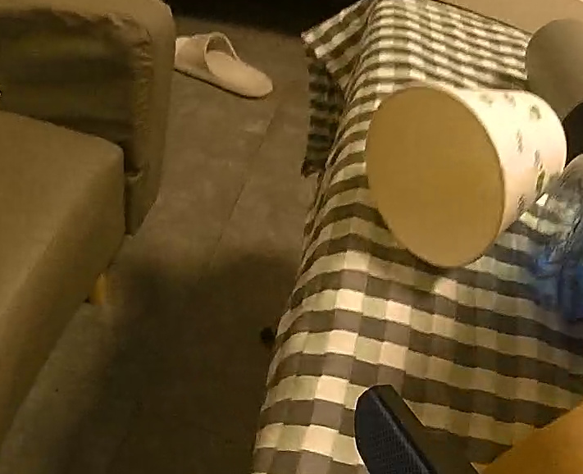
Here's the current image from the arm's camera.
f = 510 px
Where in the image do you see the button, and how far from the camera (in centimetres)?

can't see any button

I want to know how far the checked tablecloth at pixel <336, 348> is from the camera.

18.0cm

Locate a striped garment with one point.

not in the image

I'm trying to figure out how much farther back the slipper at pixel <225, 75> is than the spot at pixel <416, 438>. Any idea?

100.6cm

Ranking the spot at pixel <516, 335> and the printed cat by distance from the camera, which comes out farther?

no printed cat in view

